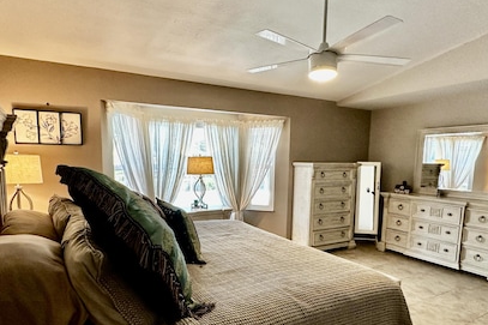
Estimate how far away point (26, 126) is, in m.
2.945
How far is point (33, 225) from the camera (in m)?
1.698
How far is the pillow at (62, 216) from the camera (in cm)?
179.2
